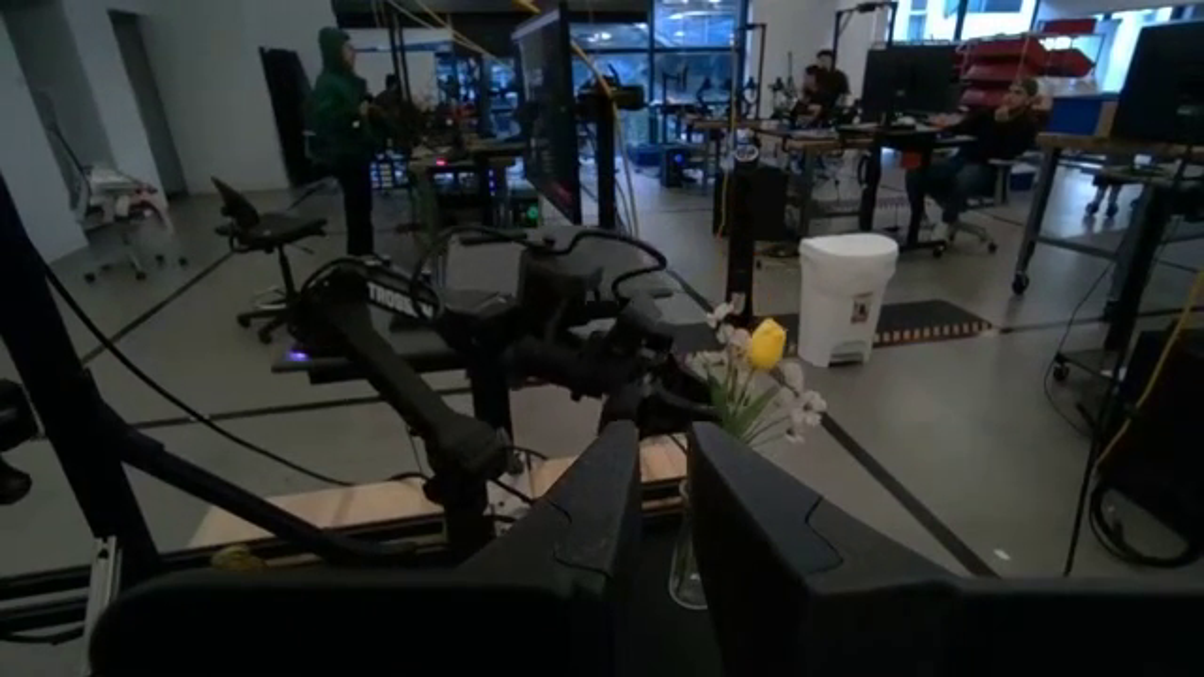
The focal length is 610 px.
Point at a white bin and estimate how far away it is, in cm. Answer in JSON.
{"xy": [847, 262], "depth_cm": 280.8}
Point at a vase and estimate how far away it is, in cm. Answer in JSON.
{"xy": [687, 593], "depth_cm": 68.4}
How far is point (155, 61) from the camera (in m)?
5.315
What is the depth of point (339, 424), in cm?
269.1
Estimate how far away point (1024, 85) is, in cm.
438.9
